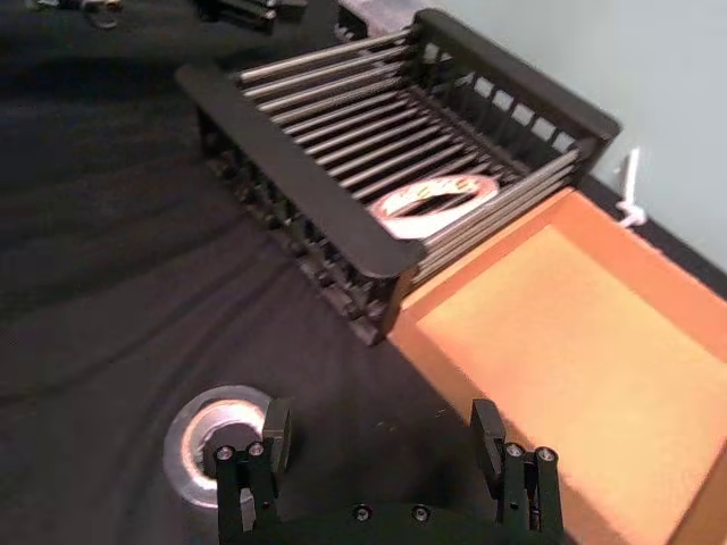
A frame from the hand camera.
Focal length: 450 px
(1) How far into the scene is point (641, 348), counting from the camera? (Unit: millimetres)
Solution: approx. 327 millimetres
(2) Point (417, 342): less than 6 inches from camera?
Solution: no
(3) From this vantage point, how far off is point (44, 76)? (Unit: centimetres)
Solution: approx. 41.0 centimetres
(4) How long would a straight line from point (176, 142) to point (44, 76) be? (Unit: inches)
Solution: approx. 6.0 inches
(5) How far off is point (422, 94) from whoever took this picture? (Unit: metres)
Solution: approx. 0.455 metres
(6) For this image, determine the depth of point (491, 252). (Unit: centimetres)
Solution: approx. 32.2 centimetres
